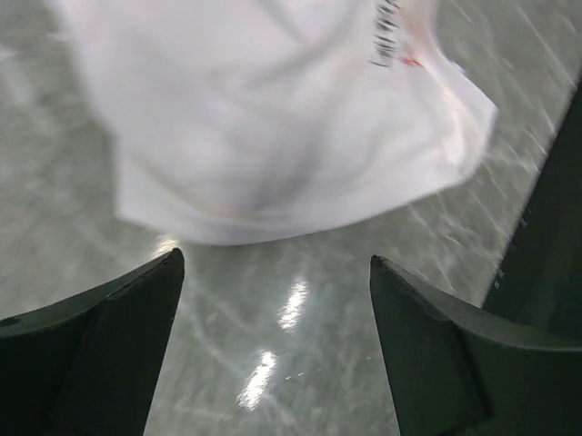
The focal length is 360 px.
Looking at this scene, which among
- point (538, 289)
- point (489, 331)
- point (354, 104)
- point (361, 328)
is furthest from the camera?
point (538, 289)

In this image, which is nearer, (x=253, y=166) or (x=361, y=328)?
(x=253, y=166)

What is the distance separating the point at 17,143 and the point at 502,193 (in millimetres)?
403

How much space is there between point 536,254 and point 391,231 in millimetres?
146

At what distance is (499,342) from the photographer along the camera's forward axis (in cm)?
6.4

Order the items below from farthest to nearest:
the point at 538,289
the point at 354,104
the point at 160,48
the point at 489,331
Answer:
the point at 538,289, the point at 354,104, the point at 160,48, the point at 489,331

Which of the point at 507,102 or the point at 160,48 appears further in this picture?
the point at 507,102

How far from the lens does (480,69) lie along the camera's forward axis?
1.061ft

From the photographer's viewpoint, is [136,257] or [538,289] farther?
[538,289]

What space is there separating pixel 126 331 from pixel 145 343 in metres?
0.01

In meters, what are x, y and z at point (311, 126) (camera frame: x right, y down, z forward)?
(0.016, -0.067, 0.256)

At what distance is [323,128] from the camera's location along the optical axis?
0.26 m

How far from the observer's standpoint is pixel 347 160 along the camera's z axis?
0.28 meters

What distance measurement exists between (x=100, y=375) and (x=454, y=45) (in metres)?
0.36

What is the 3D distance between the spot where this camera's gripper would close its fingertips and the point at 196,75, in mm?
142

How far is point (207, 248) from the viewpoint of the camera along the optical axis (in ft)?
0.92

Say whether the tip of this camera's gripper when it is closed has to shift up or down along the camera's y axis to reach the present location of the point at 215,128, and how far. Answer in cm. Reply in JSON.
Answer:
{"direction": "up", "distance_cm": 7.7}

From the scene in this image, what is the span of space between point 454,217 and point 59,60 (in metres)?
0.34

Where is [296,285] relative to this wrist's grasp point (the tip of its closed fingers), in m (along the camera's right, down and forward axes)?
(0.011, 0.036, 0.143)

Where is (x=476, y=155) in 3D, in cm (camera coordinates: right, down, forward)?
(16.0, -5.5, 30.2)

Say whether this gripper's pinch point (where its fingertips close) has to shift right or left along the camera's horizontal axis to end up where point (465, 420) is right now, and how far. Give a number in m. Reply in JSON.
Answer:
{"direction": "right", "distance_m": 0.041}

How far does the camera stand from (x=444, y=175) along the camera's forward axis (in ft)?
1.00

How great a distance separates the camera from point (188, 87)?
22.5 centimetres

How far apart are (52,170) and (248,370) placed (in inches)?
8.46

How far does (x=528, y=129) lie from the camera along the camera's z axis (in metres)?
0.33

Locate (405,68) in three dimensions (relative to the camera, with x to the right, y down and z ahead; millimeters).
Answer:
(89, -117, 272)

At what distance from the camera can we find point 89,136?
0.27 metres
